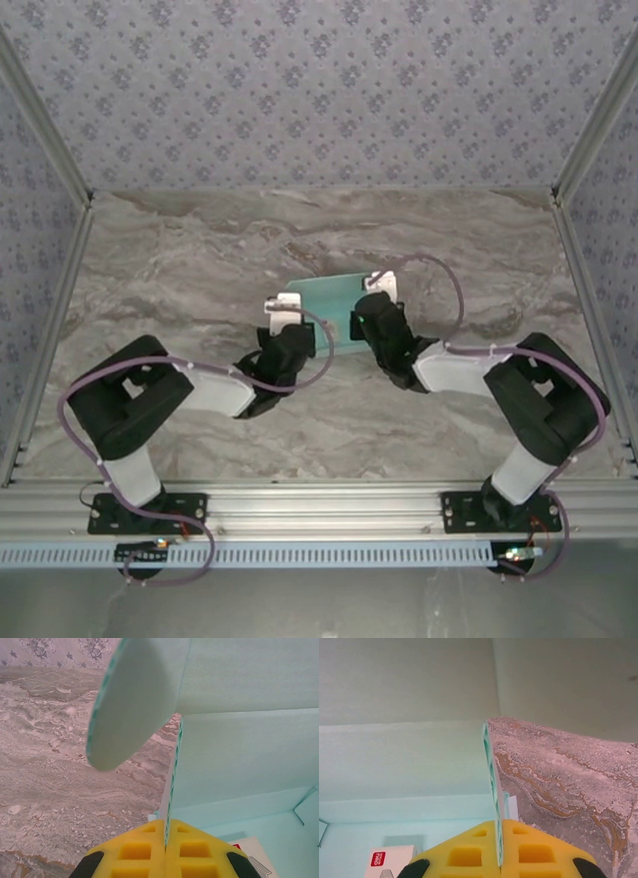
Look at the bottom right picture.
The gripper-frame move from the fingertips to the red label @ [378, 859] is 0.082 meters left, 0.063 meters down and 0.038 meters forward.
